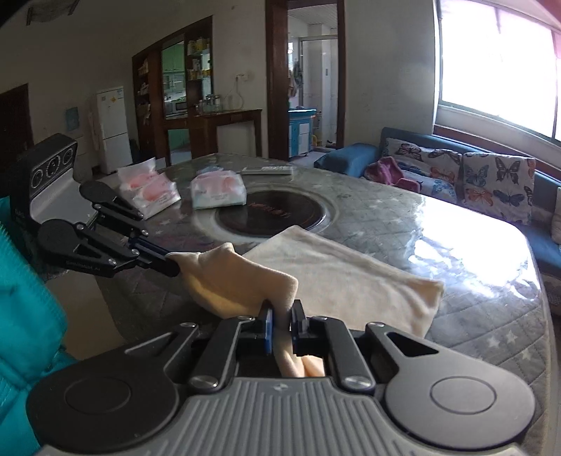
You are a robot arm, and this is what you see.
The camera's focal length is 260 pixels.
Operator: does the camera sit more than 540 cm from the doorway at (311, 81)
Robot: no
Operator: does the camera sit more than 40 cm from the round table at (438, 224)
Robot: yes
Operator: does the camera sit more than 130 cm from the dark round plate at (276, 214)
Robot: no
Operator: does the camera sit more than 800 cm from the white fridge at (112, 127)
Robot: no
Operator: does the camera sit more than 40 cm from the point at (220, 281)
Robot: no
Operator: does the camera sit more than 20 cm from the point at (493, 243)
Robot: yes
